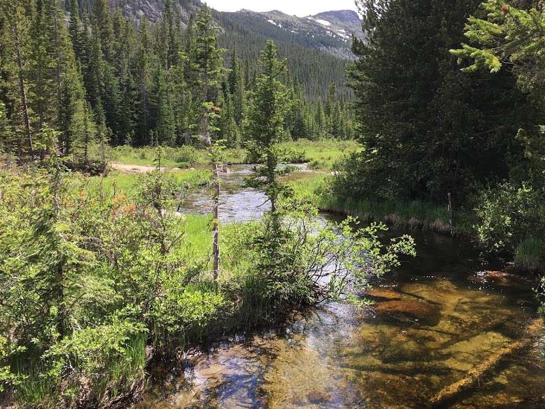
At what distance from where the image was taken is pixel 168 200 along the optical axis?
890cm

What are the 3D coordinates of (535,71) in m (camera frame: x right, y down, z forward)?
(4.84, -2.43, 6.63)

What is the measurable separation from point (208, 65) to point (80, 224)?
5051 millimetres

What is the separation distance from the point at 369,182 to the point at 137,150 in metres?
50.8

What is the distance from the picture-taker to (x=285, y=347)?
8.89 meters

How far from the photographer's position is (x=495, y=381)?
23.4 feet

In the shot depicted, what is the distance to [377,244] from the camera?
32.8ft

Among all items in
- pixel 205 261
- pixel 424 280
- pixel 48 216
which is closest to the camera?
pixel 48 216

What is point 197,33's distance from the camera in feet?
33.1

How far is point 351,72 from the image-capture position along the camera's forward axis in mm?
23164

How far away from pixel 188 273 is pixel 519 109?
50.5ft

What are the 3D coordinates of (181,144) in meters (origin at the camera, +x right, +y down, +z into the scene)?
(-17.74, -11.93, 76.11)

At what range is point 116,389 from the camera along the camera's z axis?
272 inches

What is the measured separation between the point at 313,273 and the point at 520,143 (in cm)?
1187

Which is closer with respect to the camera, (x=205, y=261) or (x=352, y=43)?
(x=205, y=261)

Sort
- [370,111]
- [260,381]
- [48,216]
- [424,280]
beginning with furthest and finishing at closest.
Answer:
1. [370,111]
2. [424,280]
3. [260,381]
4. [48,216]

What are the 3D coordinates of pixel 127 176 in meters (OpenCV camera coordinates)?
(-13.21, -2.64, 35.94)

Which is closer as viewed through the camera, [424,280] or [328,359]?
[328,359]

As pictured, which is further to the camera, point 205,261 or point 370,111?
point 370,111

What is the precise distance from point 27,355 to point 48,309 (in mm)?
785

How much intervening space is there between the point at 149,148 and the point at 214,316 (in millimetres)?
59430

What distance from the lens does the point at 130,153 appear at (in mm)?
60649

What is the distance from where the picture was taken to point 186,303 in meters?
7.89
